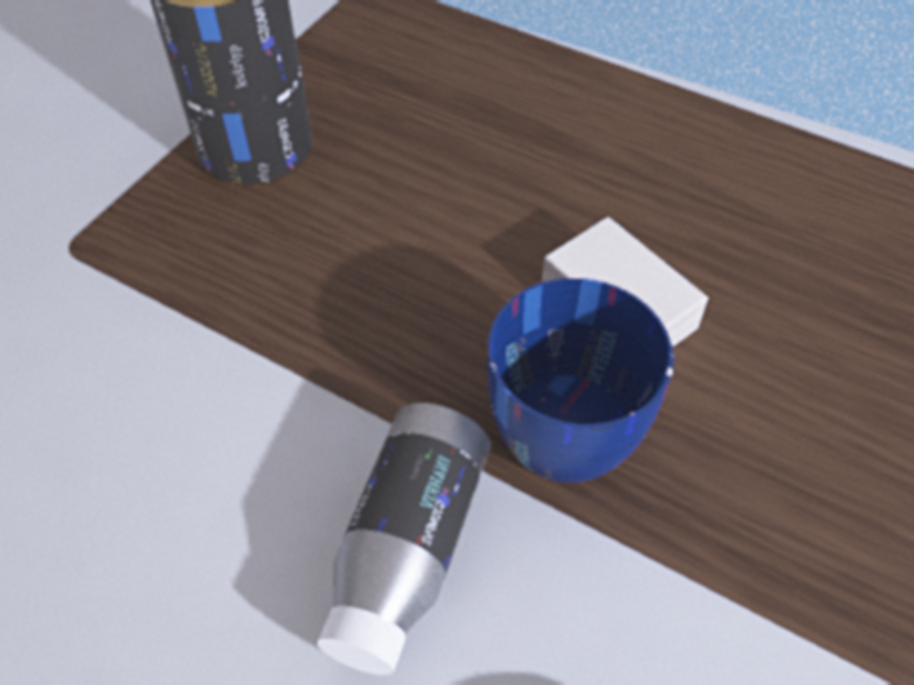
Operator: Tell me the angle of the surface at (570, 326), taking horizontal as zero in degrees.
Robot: 84
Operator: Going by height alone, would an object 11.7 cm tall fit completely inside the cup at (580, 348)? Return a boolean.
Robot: False
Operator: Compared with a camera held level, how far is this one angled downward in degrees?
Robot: 54
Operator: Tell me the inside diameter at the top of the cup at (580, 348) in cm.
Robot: 7.2
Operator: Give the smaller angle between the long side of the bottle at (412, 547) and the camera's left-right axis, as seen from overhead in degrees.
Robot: 72
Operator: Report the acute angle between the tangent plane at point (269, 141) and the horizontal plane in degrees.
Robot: 90
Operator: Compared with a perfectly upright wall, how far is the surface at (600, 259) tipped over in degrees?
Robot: 90
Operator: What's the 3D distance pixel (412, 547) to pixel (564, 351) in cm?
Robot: 13.0
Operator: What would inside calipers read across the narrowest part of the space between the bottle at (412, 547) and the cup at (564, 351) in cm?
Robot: 0.7
